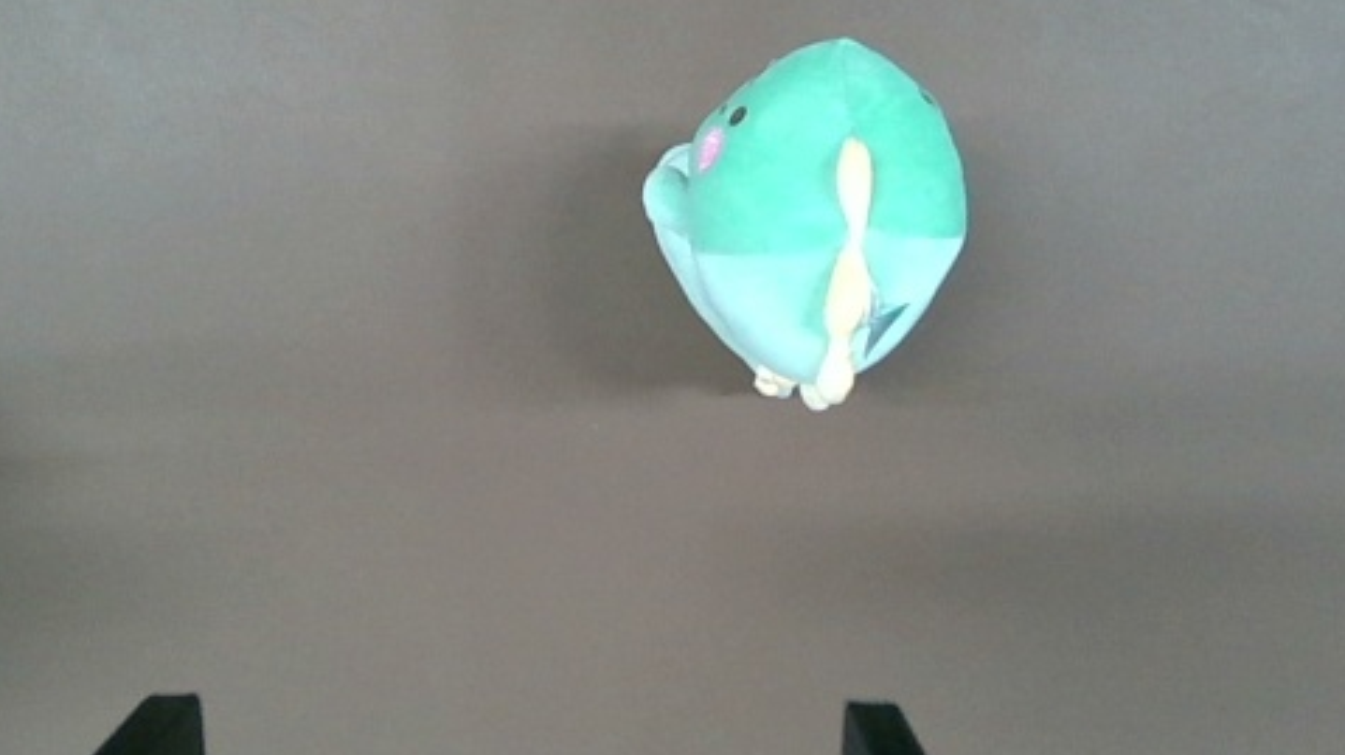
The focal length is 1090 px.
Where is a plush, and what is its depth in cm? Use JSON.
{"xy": [807, 214], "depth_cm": 38.6}
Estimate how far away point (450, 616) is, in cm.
58.6
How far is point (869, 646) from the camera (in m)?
0.583
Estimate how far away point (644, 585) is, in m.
0.581
